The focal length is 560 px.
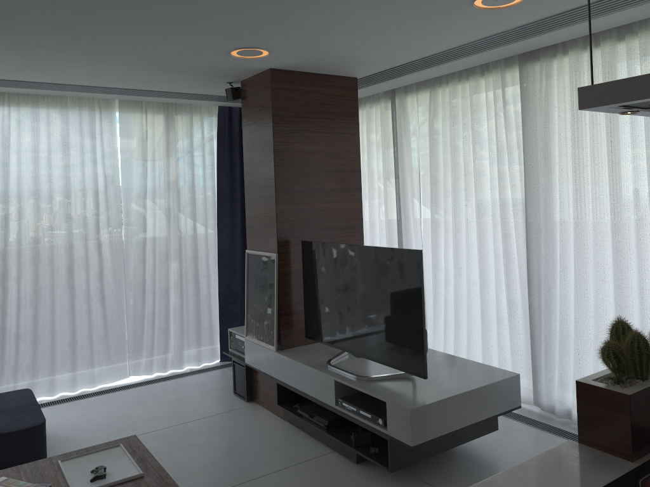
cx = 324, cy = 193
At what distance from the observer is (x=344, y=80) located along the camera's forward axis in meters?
4.44

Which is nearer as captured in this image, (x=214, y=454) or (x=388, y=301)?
(x=388, y=301)

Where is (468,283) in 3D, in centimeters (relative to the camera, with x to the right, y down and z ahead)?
(115, 73, 452)

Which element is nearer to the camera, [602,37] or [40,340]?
[602,37]

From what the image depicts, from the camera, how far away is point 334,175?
4.36 m

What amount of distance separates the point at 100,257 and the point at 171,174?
39.2 inches

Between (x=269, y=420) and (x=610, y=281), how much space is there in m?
2.51

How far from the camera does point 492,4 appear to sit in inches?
113

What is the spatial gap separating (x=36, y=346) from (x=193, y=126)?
7.84 feet

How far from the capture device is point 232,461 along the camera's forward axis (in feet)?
11.3

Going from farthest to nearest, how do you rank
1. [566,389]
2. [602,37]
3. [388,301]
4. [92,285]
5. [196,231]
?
[196,231], [92,285], [566,389], [602,37], [388,301]

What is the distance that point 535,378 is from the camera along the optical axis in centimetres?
401

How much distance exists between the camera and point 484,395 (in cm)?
315

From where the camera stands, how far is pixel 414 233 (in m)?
5.03

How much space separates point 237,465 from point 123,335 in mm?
2146

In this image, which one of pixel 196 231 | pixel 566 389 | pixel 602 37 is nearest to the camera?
pixel 602 37

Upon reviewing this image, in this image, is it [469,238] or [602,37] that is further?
[469,238]

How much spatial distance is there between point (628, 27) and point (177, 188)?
3928mm

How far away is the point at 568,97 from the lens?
378 centimetres

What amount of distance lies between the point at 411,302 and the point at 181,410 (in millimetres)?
2257

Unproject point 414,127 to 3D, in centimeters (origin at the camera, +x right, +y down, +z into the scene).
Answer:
(80, -59, 500)

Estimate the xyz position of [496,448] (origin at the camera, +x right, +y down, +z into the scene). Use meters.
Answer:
(1.06, 1.58, 3.47)

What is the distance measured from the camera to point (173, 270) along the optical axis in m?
5.36
